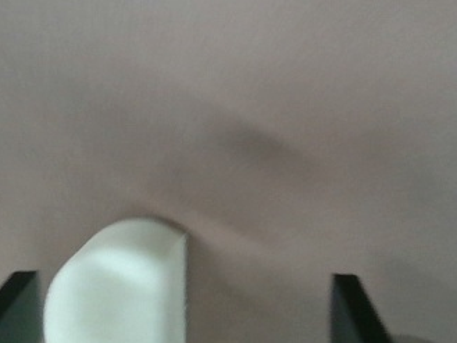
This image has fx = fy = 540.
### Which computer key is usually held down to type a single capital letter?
The Shift key

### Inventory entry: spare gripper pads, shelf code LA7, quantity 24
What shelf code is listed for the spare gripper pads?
LA7

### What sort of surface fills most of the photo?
A plain pinkish-brown surface

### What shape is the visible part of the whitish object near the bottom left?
It has a rounded top and left side and a straight right edge.

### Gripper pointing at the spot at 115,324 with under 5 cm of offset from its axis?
yes

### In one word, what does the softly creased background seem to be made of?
Fabric

